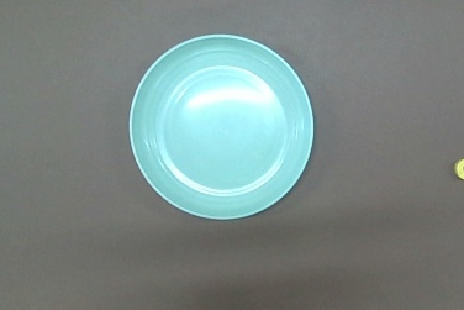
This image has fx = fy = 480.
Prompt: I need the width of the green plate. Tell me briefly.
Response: 19.6 centimetres, roughly.

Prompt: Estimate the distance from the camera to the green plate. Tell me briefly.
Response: Approximately 53.2 centimetres.

